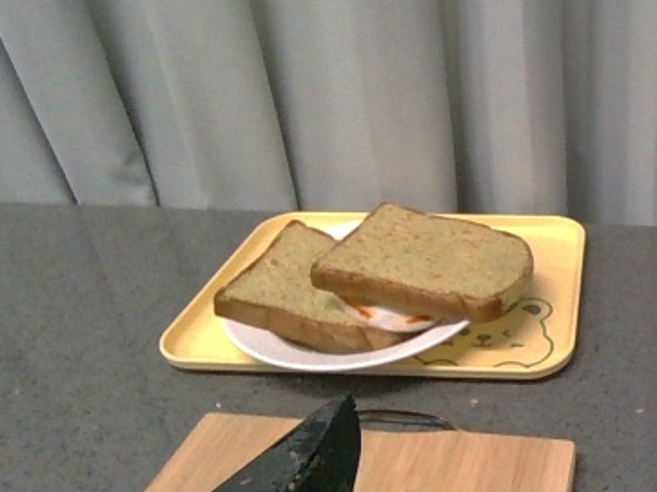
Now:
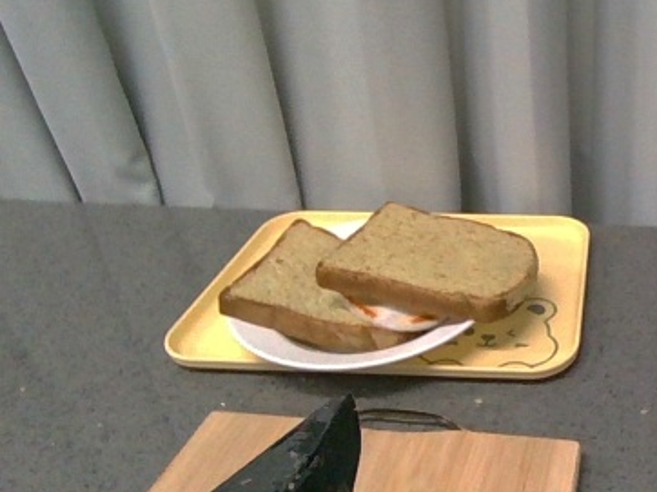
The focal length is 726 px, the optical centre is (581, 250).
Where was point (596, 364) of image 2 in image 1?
[591, 363]
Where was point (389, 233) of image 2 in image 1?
[384, 233]
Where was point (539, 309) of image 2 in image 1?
[535, 309]
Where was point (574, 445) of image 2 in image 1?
[569, 445]
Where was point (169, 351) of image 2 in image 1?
[164, 352]
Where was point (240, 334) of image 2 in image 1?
[235, 336]
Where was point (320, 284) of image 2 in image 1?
[315, 284]
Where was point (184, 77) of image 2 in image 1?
[179, 79]
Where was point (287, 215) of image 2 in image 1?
[282, 216]
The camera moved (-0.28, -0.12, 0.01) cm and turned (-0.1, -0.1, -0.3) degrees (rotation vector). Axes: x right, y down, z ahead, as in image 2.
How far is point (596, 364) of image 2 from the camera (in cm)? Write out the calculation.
In image 1: (591, 363)
Lens distortion: small
With the camera's turn undone = (591, 363) rotated by (0.1, 0.1, 0.3) degrees = (592, 362)
Shift in x = 592 − 596 = -4 px, too small to triangulate
Depth by eye ≈ 52.9 cm
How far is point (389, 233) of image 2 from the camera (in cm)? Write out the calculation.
In image 1: (384, 233)
Lens distortion: small
With the camera's turn undone = (384, 233) rotated by (0.1, 0.1, 0.3) degrees = (385, 231)
Shift in x = 385 − 389 = -4 px, too small to triangulate
Depth by eye ≈ 56.3 cm
